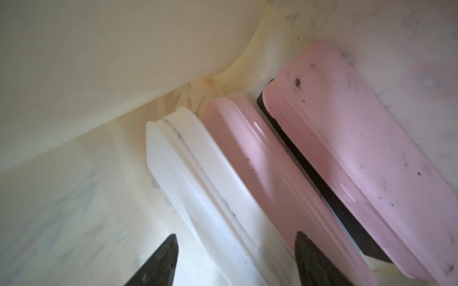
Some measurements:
The Euclidean distance from the gripper fingertips to the pink pencil case at <322, 103> is 12cm.
